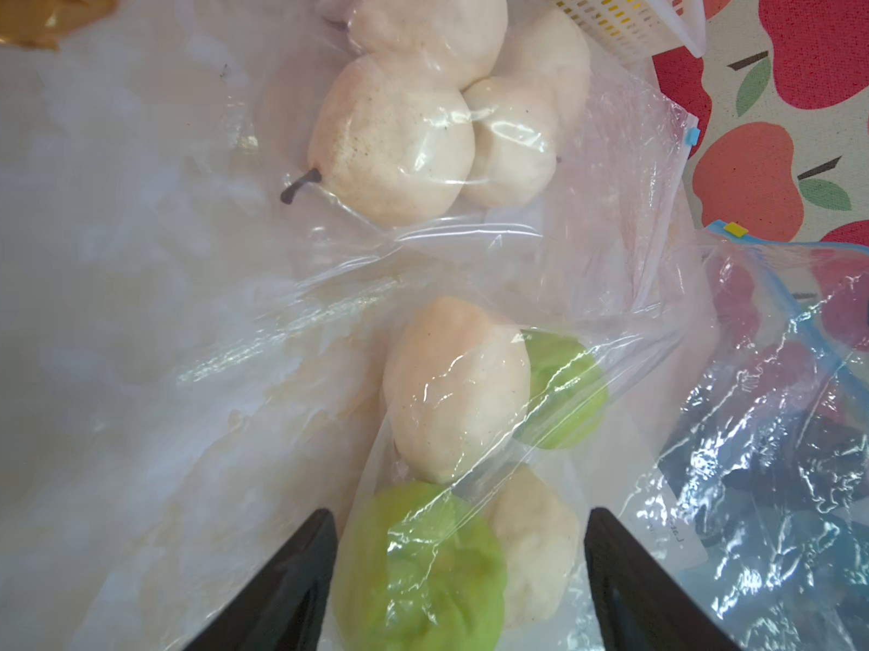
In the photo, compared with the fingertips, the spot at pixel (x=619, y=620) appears lower.
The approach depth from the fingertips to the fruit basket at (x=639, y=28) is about 28.9 centimeters.
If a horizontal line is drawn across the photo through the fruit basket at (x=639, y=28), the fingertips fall below it.
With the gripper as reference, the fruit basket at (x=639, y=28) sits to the right.
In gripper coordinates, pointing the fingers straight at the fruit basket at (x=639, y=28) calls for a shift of 13.8 centimeters to the right and 14.9 centimeters up.
